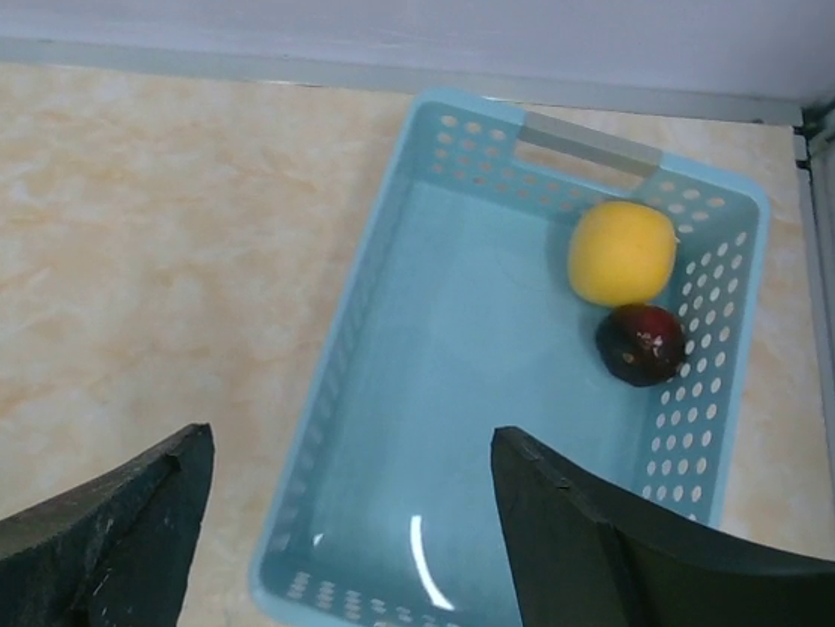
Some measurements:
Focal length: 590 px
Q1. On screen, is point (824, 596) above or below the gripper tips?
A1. Point (824, 596) appears below the gripper tips in the image.

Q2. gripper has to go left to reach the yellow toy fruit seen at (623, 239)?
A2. no

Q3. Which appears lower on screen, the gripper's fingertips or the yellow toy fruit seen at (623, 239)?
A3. The gripper's fingertips are lower in the frame.

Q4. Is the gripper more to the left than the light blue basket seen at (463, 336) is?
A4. yes

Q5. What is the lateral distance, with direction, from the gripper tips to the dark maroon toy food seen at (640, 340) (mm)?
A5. Approximately 164 millimetres right.

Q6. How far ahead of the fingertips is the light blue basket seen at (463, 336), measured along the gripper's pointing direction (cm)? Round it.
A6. 18 centimetres in the pointing direction.

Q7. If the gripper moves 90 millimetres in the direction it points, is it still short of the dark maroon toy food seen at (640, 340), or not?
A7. yes

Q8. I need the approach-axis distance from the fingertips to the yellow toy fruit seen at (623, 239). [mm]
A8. Close to 192 millimetres.

